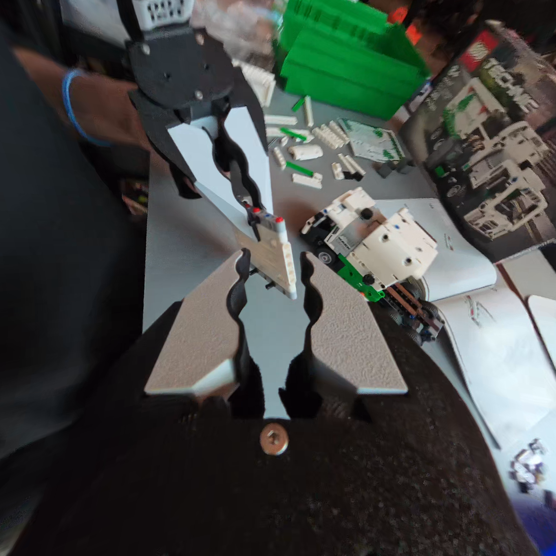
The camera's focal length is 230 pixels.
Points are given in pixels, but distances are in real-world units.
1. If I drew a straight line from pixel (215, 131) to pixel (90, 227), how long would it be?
~0.154 m
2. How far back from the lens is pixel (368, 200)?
~0.282 m
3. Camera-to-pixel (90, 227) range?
~0.230 m
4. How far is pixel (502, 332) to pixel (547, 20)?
~1.473 m
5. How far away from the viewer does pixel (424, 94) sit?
~0.672 m
